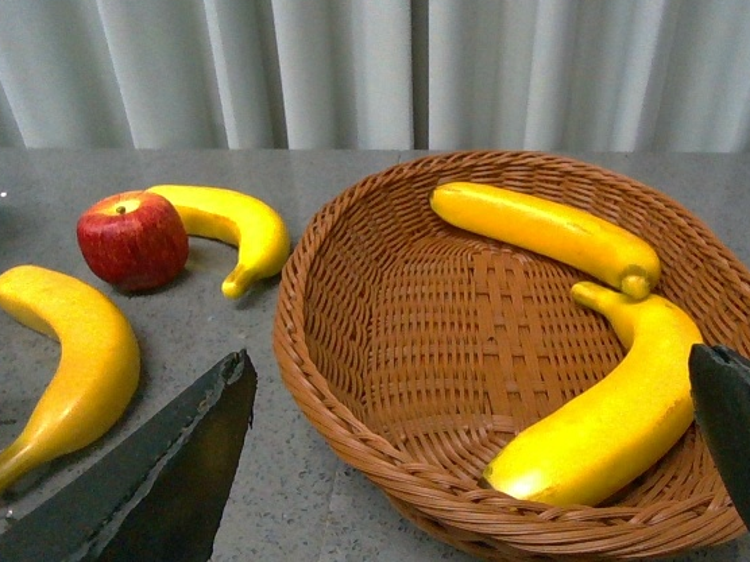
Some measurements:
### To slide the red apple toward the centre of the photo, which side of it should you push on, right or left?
left

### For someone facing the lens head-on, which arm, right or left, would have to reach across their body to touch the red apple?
left

